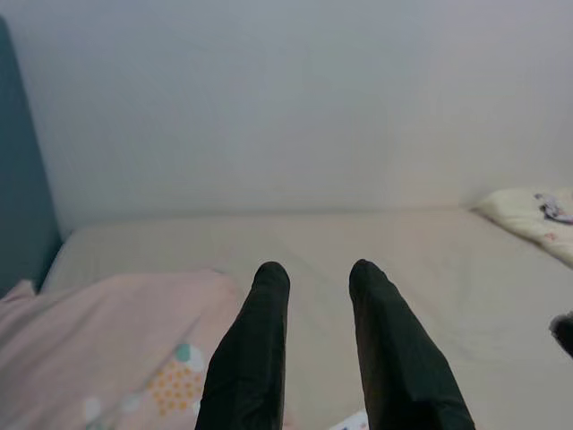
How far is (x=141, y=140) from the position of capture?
2.741 feet

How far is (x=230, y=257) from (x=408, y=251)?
18.32 inches

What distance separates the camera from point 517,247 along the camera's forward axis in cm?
107.1

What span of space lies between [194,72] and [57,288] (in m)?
0.53

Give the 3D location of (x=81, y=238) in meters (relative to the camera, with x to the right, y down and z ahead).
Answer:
(-0.476, 0.050, 0.825)

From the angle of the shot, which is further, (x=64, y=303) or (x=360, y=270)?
(x=64, y=303)

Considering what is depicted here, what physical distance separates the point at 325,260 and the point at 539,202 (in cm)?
87.0

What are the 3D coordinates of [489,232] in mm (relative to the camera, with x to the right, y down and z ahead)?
(618, 49, 1126)

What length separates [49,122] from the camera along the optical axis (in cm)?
76.7

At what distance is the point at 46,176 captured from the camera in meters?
0.80

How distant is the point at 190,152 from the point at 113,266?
0.31m

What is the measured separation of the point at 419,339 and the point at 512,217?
129.0cm

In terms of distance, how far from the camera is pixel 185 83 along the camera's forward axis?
0.81 meters

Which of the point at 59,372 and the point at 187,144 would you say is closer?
the point at 59,372

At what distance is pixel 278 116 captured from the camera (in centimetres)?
90.4

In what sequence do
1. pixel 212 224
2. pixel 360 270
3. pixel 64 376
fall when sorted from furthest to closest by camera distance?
pixel 212 224 > pixel 64 376 > pixel 360 270

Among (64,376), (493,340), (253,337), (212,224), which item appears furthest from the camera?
(212,224)

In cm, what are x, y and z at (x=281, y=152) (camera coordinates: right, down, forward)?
(-2.2, -16.6, 95.2)

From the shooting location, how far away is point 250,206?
39.48 inches

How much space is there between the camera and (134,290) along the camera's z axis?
1.762 ft

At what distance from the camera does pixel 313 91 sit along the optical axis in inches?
35.47

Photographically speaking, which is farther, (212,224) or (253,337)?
(212,224)
